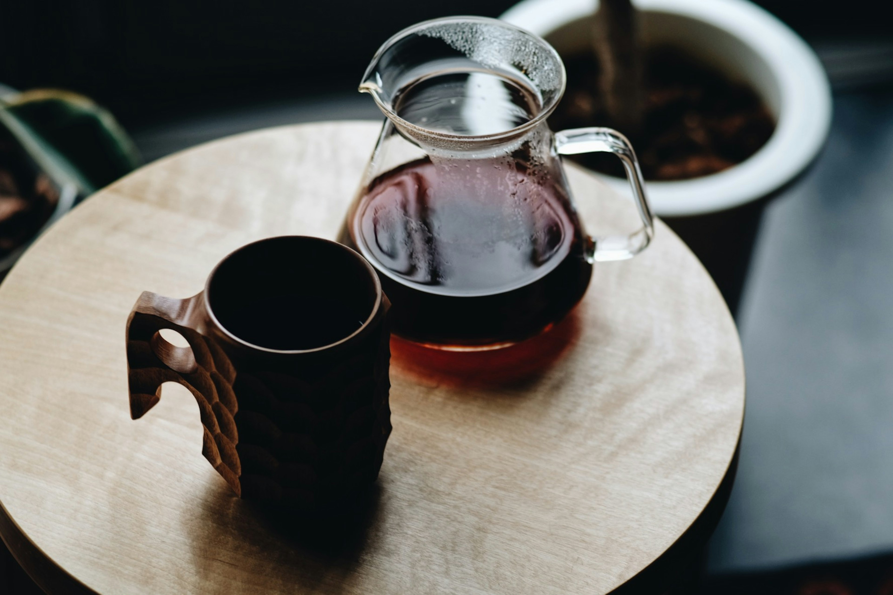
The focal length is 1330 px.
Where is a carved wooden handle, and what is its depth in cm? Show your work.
Pixel: (184, 372)
Edge pixels: (139, 297), (239, 493)
Apparent size = sqrt((239 - 139)^2 + (493 - 297)^2) = 220 px
Physical size: about 8.7 cm
Depth = focal length * physical size / apparent size = 1330 * 8.7 / 220 = 52.6 cm
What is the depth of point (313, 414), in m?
0.513
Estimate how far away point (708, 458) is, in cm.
59.3
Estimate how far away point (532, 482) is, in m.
0.581
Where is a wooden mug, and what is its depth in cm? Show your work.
Pixel: (277, 369)
Edge pixels: (210, 276), (365, 484)
Apparent size = sqrt((365 - 210)^2 + (484 - 276)^2) = 259 px
Physical size: about 10.4 cm
Depth = focal length * physical size / apparent size = 1330 * 10.4 / 259 = 53.4 cm
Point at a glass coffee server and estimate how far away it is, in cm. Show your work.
Pixel: (479, 188)
Edge pixels: (454, 17), (497, 346)
Apparent size = sqrt((497 - 454)^2 + (346 - 17)^2) = 332 px
Physical size: about 15.1 cm
Depth = focal length * physical size / apparent size = 1330 * 15.1 / 332 = 60.5 cm
